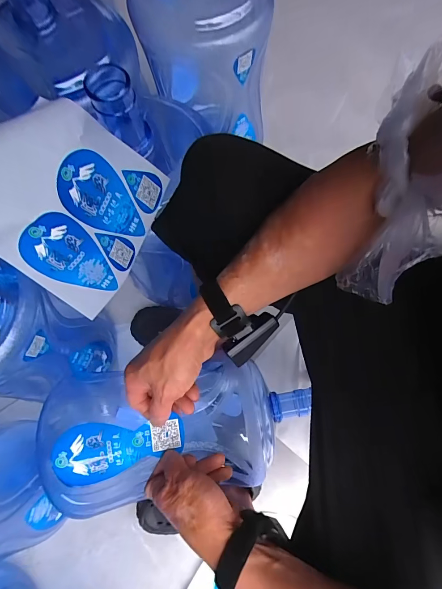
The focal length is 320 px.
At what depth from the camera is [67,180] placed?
0.522 m

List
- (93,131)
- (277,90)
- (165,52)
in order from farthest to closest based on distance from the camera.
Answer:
1. (277,90)
2. (165,52)
3. (93,131)

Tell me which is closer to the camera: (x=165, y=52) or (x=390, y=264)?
(x=390, y=264)

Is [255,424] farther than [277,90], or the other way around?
[277,90]

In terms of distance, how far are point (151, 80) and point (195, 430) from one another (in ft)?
2.290

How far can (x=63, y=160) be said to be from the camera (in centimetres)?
52.3

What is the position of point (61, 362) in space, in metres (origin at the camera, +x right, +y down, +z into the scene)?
(-0.291, 0.130, 0.616)

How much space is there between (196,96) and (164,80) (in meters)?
0.078

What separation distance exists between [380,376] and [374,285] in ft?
0.464

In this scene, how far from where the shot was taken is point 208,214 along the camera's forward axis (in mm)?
456

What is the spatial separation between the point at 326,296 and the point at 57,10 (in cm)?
62.7

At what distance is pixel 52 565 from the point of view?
67.5cm

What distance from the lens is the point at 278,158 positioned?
0.401 m

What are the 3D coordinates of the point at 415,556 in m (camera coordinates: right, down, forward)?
(0.195, 0.263, 0.277)

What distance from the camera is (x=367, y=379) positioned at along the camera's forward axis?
0.360 m

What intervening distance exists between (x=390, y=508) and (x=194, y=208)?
42.5cm

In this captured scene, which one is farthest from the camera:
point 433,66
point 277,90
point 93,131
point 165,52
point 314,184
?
point 277,90

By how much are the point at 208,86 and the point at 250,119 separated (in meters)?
0.172

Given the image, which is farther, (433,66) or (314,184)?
(314,184)

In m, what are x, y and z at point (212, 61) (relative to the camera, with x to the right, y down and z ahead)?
(-0.011, -0.440, 0.701)

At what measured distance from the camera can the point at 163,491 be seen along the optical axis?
1.012 ft

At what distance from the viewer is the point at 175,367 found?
0.317 metres

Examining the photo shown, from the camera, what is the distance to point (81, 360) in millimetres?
681
